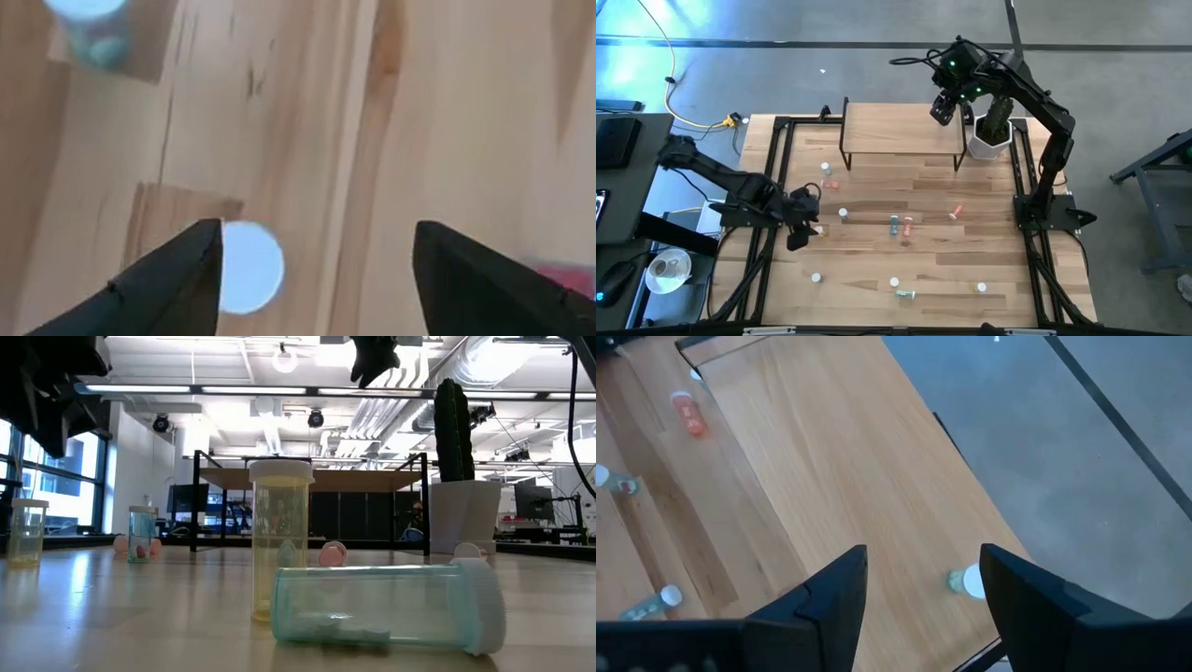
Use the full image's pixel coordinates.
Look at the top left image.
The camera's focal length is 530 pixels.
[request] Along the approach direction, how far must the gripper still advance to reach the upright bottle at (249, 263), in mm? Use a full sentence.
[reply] In the gripper's forward direction, the gap from the tips to the upright bottle at (249, 263) measures 43 millimeters.
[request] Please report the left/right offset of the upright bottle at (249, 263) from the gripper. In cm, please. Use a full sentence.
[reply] Compared with the fingertips, the upright bottle at (249, 263) sits off to the side by 1.9 centimeters left.
